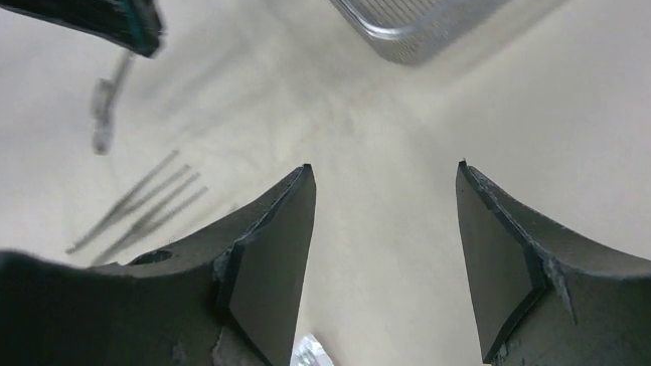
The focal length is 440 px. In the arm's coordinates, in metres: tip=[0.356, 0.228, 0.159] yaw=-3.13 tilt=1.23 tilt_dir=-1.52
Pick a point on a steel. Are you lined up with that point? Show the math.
Steel: at (579, 305)
Spot straight below the gripper: (411, 226)
Offset right in the picture ≈ 0.036 m
Offset up in the picture ≈ -0.037 m
Picture right, in the arm's axes = (cos(yaw), sin(yaw)) = (cos(-3.13), sin(-3.13)) = (-1.000, -0.012)
Picture up, in the arm's axes = (-sin(yaw), cos(yaw)) = (0.012, -1.000)
Move = offset right · picture right + offset up · picture up = 0.036 · (-1.000, -0.012) + (-0.037) · (0.012, -1.000) = (-0.036, 0.037) m
New position = tip + move = (0.356, 0.228) + (-0.036, 0.037) = (0.320, 0.265) m
Length of the move = √((-0.036)² + 0.037²) = 0.052 m
Lined up (within 0.02 m)? 0.052 ≥ 0.02, so no
